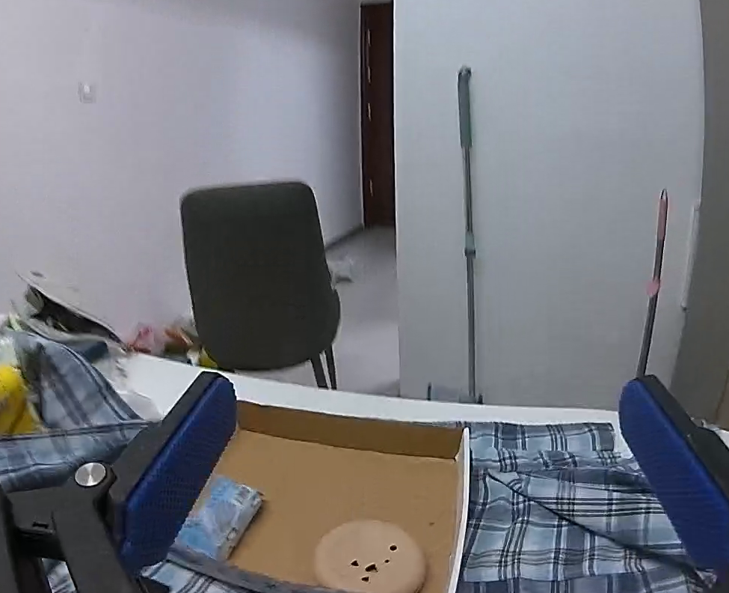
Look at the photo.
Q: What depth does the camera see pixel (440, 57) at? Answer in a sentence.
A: The depth of pixel (440, 57) is 123 centimetres.
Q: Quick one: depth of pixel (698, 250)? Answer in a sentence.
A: In camera coordinates, pixel (698, 250) has a depth of 107 centimetres.
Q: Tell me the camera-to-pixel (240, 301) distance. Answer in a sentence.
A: The z-distance from the camera to pixel (240, 301) is 117 centimetres.
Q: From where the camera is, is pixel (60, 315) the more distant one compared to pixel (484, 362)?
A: no
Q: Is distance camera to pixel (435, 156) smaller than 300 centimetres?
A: yes
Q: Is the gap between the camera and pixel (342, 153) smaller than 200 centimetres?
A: no
